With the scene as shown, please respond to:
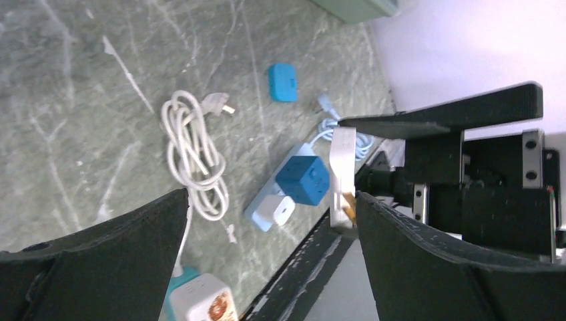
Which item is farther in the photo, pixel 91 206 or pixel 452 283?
pixel 91 206

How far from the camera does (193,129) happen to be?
381mm

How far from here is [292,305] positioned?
534 mm

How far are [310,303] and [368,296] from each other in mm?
230

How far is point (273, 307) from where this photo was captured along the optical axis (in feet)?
1.667

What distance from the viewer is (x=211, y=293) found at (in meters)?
0.328

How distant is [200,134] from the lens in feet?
1.196

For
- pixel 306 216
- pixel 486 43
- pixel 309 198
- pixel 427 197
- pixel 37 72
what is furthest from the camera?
pixel 486 43

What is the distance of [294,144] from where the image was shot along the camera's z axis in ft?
1.779

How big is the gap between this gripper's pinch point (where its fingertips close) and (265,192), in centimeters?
32.2

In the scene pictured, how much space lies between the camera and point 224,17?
0.438 m

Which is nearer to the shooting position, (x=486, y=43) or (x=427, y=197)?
(x=427, y=197)

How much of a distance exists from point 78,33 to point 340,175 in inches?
12.84

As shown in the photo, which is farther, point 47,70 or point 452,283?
point 47,70

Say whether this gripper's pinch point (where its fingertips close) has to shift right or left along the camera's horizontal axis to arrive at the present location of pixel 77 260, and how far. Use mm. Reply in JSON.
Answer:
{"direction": "left", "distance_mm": 44}

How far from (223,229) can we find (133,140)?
0.596 feet

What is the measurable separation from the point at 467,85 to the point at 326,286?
1.970 ft

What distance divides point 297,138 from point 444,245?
47.2 cm

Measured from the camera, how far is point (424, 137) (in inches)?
9.34

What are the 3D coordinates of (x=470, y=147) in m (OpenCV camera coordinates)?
(0.147, -0.012, 0.224)

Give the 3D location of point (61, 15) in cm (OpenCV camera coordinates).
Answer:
(-23.4, -15.5, 30.2)

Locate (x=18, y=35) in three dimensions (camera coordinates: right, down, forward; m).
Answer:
(-0.258, -0.124, 0.280)

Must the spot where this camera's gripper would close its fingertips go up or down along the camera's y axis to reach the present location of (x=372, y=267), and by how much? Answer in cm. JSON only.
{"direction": "down", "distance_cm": 2.6}

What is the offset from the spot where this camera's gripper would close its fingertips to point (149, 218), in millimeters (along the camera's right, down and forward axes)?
(-43, 3, -42)

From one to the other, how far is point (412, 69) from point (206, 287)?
0.744 m

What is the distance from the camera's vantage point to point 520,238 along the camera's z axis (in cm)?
17.9

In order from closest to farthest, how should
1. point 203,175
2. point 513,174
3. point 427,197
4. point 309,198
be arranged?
point 513,174 < point 427,197 < point 203,175 < point 309,198
